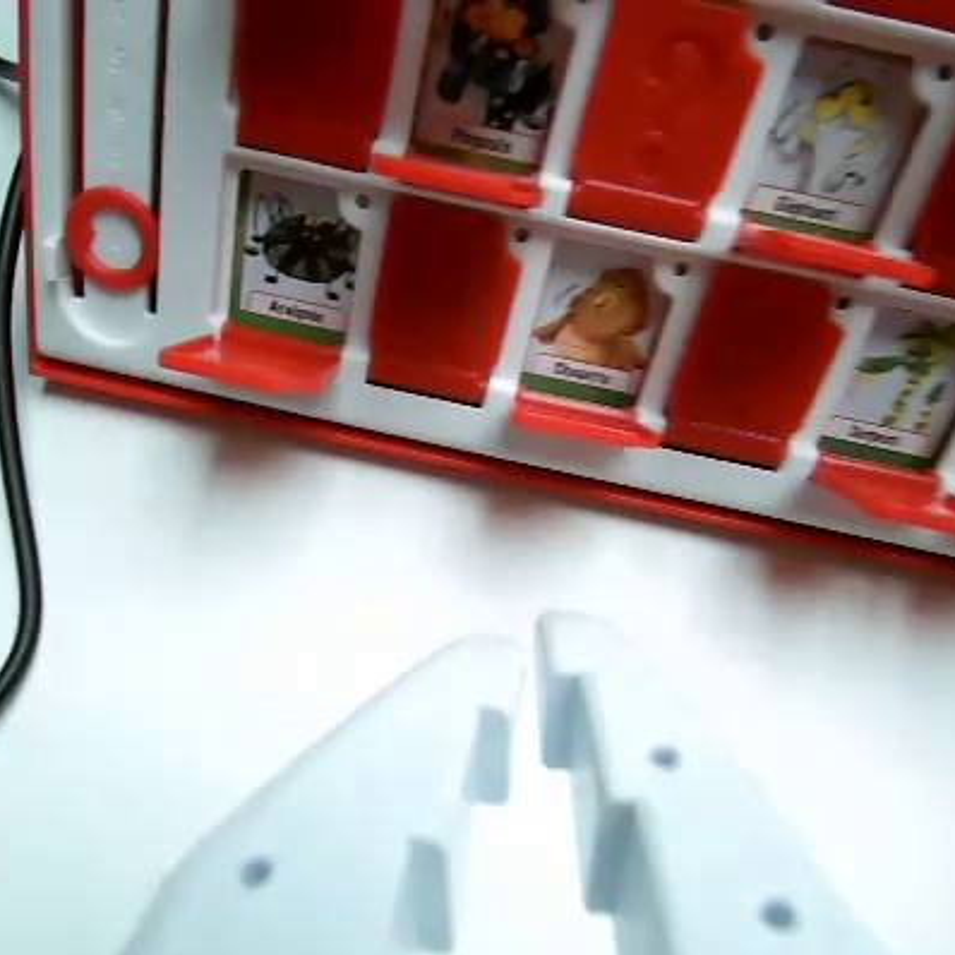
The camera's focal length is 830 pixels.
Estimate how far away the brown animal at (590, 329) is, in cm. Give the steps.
Actual size: about 1.6 cm
Opposite edges: (589, 362), (593, 280)
Size in the image = sqrt((593 - 589)^2 + (362 - 280)^2) = 82 px
Distance = focal length * actual size / size in the image = 830 * 1.6 / 82 = 16.2 cm
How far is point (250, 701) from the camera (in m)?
0.171
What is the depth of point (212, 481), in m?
0.186
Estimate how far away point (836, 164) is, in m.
0.150
